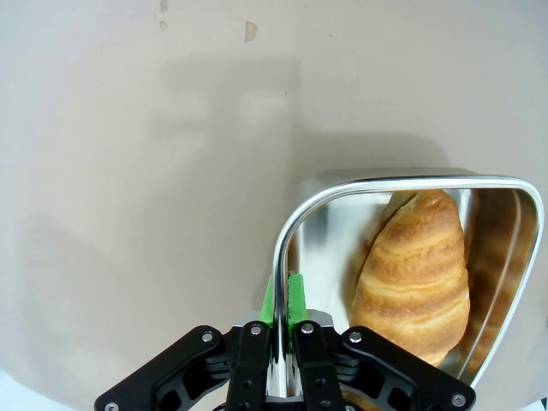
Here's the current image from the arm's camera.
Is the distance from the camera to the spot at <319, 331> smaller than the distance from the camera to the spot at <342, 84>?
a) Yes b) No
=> a
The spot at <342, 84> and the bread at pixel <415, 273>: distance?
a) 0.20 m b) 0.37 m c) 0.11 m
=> c
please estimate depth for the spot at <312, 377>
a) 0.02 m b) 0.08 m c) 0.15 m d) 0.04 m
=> b
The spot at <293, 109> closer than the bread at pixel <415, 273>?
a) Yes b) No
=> b
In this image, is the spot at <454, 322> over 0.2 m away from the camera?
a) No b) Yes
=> a
